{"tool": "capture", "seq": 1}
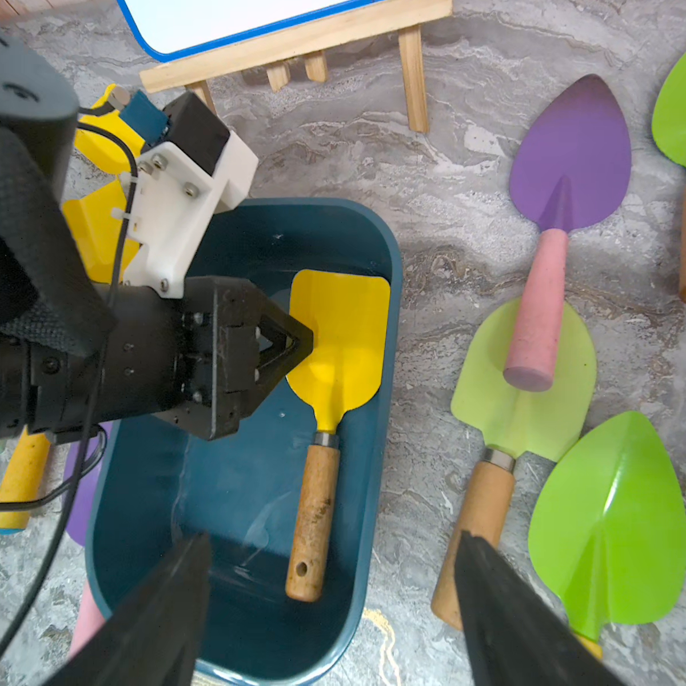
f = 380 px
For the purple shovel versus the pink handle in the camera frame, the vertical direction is up.
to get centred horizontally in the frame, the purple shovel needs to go left.
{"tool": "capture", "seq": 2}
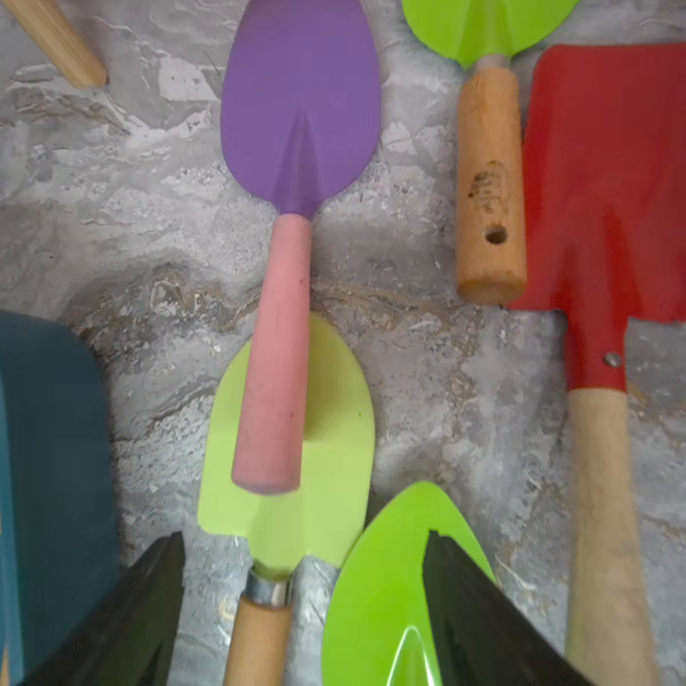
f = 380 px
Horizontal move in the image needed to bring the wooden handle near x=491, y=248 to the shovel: right.
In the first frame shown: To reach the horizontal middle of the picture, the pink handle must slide left.
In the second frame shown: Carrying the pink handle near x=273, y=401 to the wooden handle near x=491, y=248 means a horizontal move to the right in the frame.
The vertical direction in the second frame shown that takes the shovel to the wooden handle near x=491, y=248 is down.
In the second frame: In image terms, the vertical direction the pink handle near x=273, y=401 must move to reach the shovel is up.
